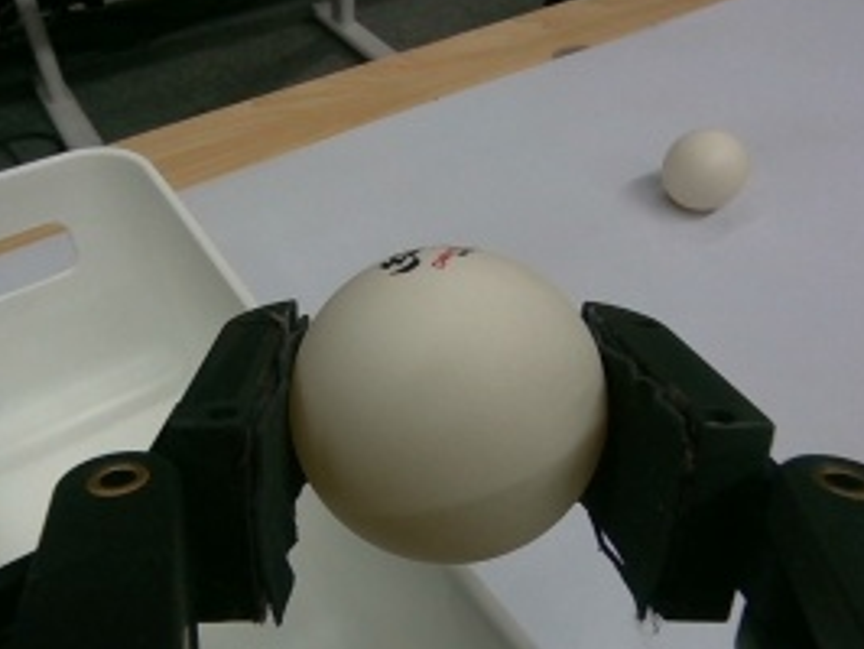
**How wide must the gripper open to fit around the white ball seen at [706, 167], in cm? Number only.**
3.9

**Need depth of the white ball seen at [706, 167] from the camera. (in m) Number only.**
0.340

